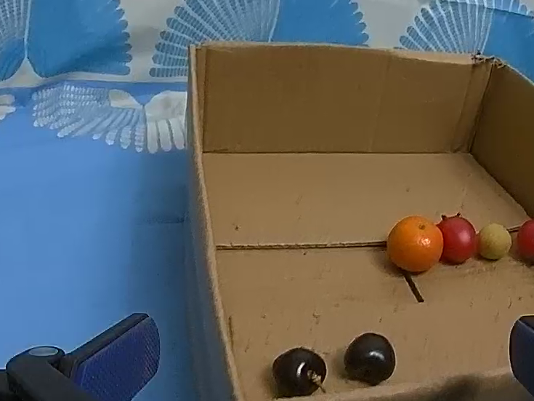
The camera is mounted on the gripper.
The depth at the small red tomato at 460,240 is 383 mm.
The real width of the tangerine at 415,240 is roughly 40 mm.
